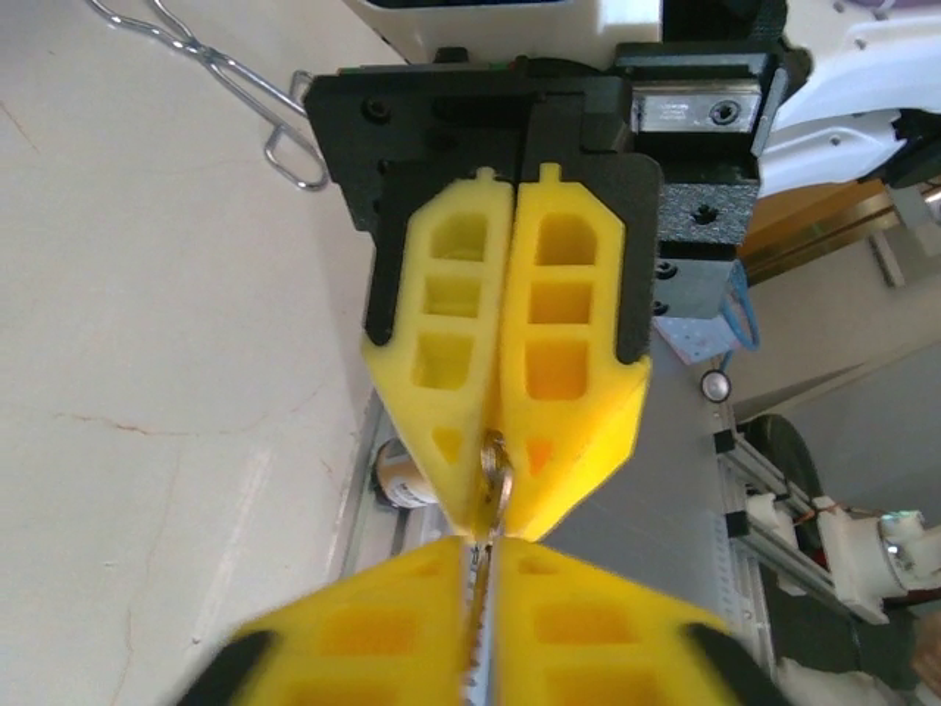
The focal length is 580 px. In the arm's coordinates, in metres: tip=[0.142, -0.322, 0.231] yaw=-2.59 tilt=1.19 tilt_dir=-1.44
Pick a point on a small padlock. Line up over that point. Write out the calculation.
Small padlock: at (496, 461)
Going straight down, the gripper lands at: (96, 656)
Gap right in the image ≈ -0.002 m
Gap up in the image ≈ 0.016 m
Image right, in the arm's axes = (cos(yaw), sin(yaw)) = (cos(-2.59), sin(-2.59)) = (-0.852, -0.524)
Image up, in the arm's axes = (-sin(yaw), cos(yaw)) = (0.524, -0.852)
Move = gap right · image right + gap up · image up = -0.002 · (-0.852, -0.524) + 0.016 · (0.524, -0.852) = (0.010, -0.013) m
New position = tip + move = (0.142, -0.322) + (0.010, -0.013) = (0.152, -0.335) m
Length of the move = √(0.010² + (-0.013)²) = 0.016 m
Lined up before moving (within 0.02 m)? 0.016 < 0.02, so yes
